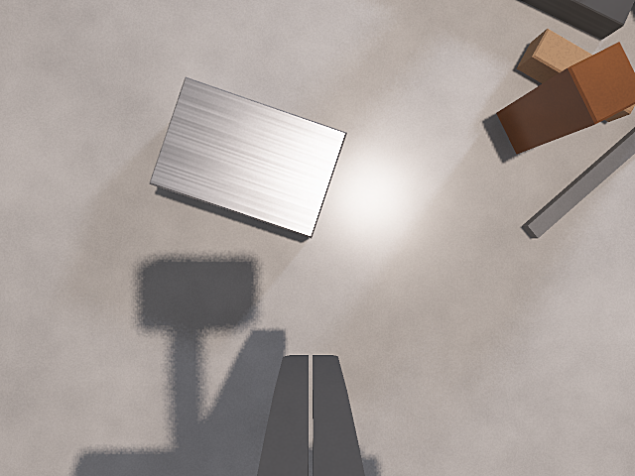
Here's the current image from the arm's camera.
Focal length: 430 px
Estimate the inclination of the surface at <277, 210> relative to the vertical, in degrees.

90

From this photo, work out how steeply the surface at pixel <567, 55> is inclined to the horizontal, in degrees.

0

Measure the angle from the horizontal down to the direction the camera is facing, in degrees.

88

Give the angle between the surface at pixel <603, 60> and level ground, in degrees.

0

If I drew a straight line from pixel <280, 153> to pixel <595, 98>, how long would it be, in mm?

122

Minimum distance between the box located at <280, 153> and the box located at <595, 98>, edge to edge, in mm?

79

